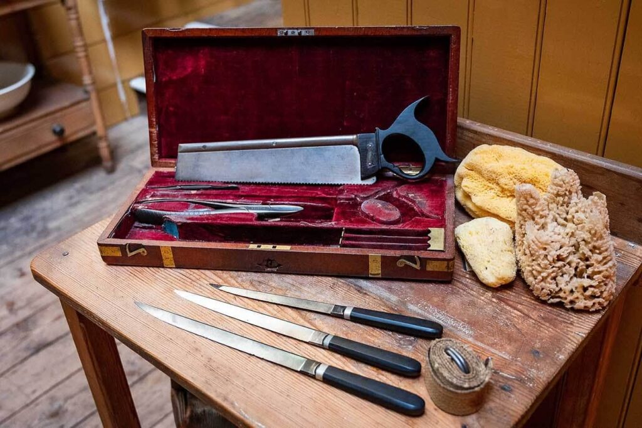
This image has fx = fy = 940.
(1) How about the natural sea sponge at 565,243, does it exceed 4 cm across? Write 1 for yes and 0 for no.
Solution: 1
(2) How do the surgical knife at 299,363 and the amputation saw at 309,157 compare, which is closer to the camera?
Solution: the surgical knife
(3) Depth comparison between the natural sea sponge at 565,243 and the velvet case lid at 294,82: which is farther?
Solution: the velvet case lid
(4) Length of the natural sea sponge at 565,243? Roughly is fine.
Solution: 15 cm
